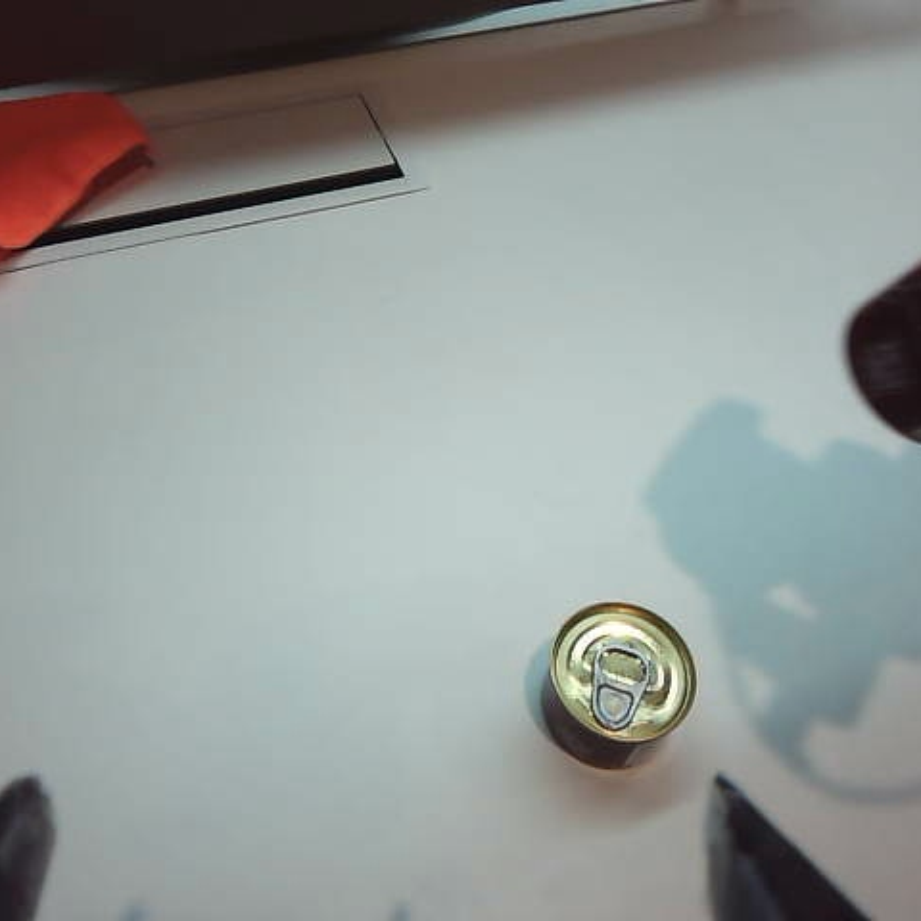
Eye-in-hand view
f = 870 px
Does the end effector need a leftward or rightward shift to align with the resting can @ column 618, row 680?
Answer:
right
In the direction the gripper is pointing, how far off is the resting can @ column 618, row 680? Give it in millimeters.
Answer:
179
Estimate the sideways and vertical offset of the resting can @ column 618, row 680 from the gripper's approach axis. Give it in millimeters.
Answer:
right by 67, down by 147
